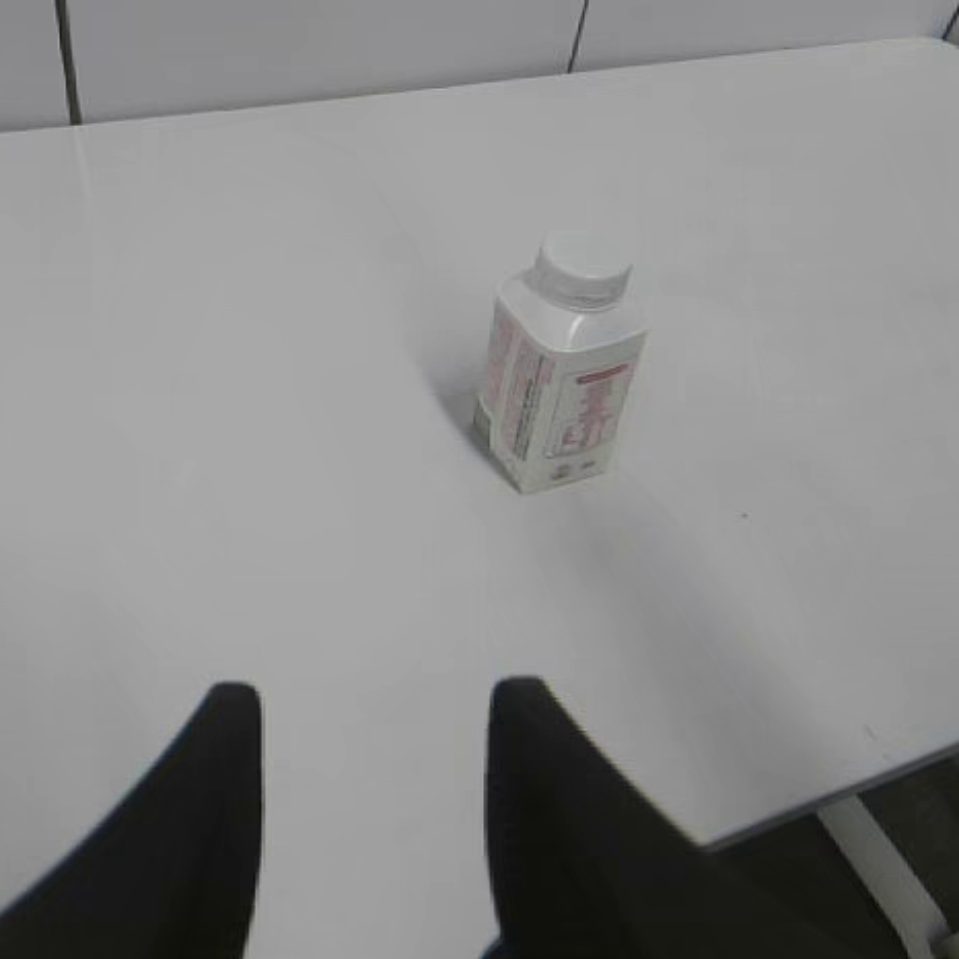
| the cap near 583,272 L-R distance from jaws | 0.080 m right. |
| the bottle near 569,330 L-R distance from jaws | 0.076 m right. |
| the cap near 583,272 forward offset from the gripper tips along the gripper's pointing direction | 0.285 m. |
